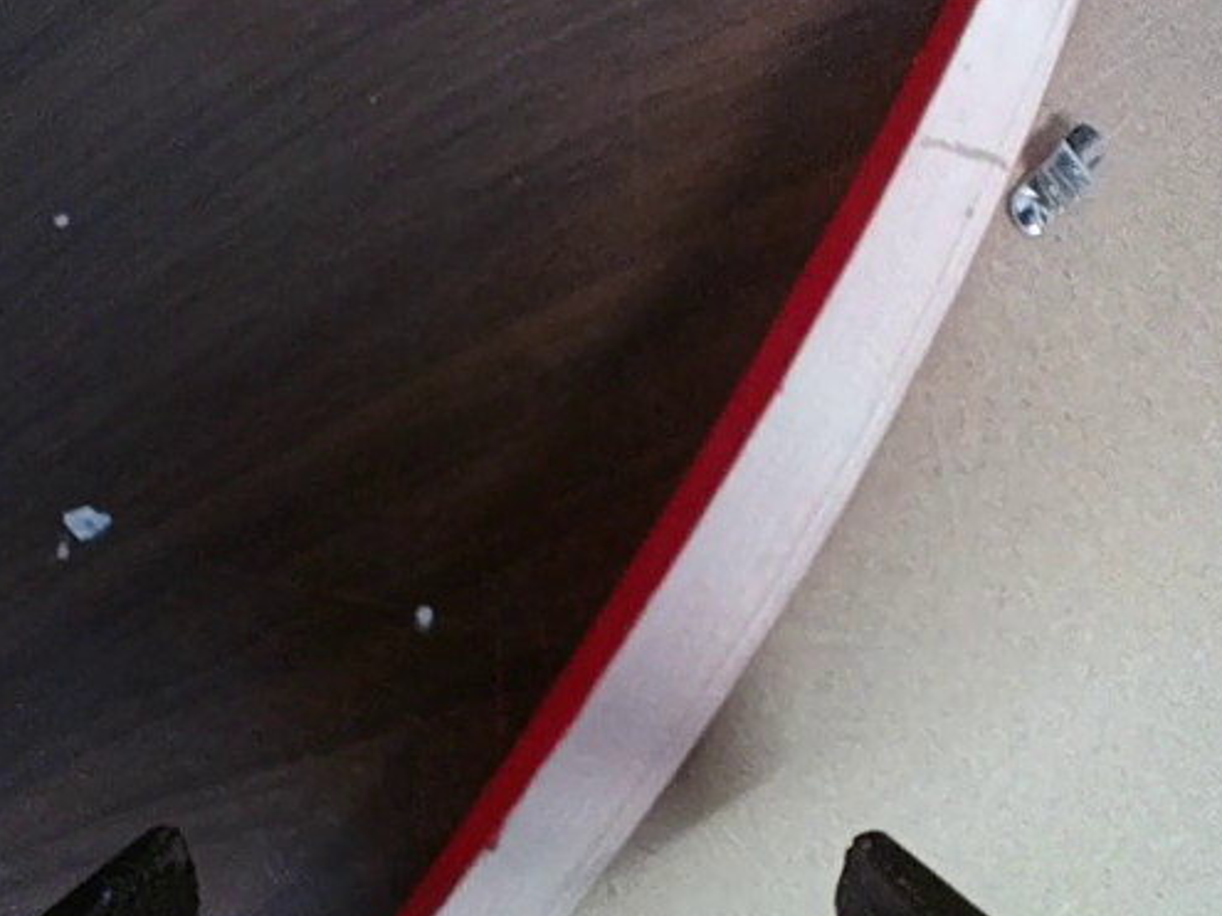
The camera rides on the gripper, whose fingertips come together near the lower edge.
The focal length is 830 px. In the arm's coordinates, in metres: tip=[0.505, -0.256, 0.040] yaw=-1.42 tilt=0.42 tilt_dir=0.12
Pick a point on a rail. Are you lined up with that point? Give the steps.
Rail: at (810, 458)
Going straight down, the gripper lands at: (516, 827)
Gap right in the image: about 0.041 m
Gap up in the image: about 0.054 m
Image right, in the arm's axes = (cos(yaw), sin(yaw)) = (cos(-1.42), sin(-1.42)) = (0.150, -0.989)
Image up, in the arm's axes = (-sin(yaw), cos(yaw)) = (0.989, 0.150)
Move = gap right * image right + gap up * image up = 0.041 * (0.150, -0.989) + 0.054 * (0.989, 0.150) = (0.060, -0.032) m
New position = tip + move = (0.505, -0.256) + (0.060, -0.032) = (0.565, -0.288) m
Distance to move = sqrt(0.060^2 + (-0.032)^2) = 0.068 m
Lined up (within 0.02 m)? 0.068 >= 0.02, so no
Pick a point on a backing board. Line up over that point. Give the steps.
Backing board: at (1082, 578)
Going straight down, the gripper lands at: (516, 827)
Gap right in the image: about 0.098 m
Gap up in the image: about 0.033 m
Image right, in the arm's axes = (cos(yaw), sin(yaw)) = (cos(-1.42), sin(-1.42)) = (0.150, -0.989)
Image up, in the arm's axes = (-sin(yaw), cos(yaw)) = (0.989, 0.150)
Move = gap right * image right + gap up * image up = 0.098 * (0.150, -0.989) + 0.033 * (0.989, 0.150) = (0.047, -0.092) m
New position = tip + move = (0.505, -0.256) + (0.047, -0.092) = (0.552, -0.348) m
Distance to move = sqrt(0.047^2 + (-0.092)^2) = 0.103 m
Lined up before the move (within 0.02 m)? 0.103 >= 0.02, so no
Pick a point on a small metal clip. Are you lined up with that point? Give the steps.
Small metal clip: at (1060, 179)
Going straight down, the gripper lands at: (516, 827)
Gap right in the image: about 0.093 m
Gap up in the image: about 0.101 m
Image right, in the arm's axes = (cos(yaw), sin(yaw)) = (cos(-1.42), sin(-1.42)) = (0.150, -0.989)
Image up, in the arm's axes = (-sin(yaw), cos(yaw)) = (0.989, 0.150)
Move = gap right * image right + gap up * image up = 0.093 * (0.150, -0.989) + 0.101 * (0.989, 0.150) = (0.114, -0.077) m
New position = tip + move = (0.505, -0.256) + (0.114, -0.077) = (0.619, -0.333) m
Distance to move = sqrt(0.114^2 + (-0.077)^2) = 0.138 m
Lined up (within 0.02 m)? 0.138 >= 0.02, so no
